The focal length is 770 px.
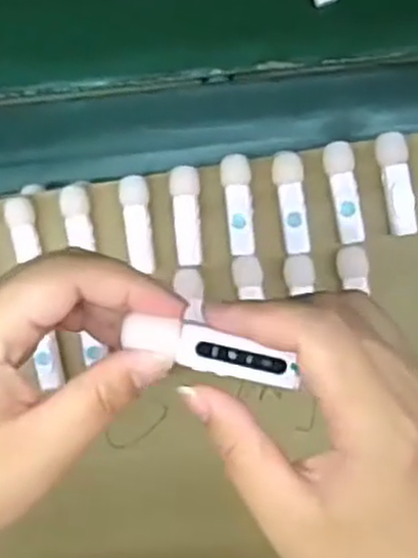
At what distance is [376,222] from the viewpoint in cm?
51.0

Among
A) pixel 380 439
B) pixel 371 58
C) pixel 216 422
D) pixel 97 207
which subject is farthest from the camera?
pixel 371 58

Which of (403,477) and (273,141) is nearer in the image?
(403,477)

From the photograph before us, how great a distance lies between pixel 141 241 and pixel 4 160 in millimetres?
142

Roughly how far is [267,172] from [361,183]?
0.201ft

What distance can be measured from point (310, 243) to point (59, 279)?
0.276 meters

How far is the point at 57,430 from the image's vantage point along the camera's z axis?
0.832 feet

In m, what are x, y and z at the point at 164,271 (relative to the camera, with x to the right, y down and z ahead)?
(-0.030, -0.005, 0.513)

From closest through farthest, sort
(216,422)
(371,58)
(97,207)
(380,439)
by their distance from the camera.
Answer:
(380,439) → (216,422) → (97,207) → (371,58)

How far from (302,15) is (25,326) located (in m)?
0.395

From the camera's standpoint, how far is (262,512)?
268 millimetres

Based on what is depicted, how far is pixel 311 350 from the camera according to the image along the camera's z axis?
0.252m

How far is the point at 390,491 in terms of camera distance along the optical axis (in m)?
0.249

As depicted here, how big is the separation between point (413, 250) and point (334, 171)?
7.5 cm

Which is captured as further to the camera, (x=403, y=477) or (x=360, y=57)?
(x=360, y=57)

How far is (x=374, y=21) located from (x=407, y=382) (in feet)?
1.214

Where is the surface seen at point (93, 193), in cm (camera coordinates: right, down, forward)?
(-7.7, -5.7, 50.9)

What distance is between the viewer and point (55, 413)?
25.4cm

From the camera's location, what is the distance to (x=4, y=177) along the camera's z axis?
57.3 centimetres

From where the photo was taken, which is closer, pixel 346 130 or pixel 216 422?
pixel 216 422

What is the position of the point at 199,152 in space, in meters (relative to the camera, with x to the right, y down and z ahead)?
(-0.007, -0.094, 0.573)

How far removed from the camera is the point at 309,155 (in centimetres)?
50.4

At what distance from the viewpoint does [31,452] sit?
250 millimetres
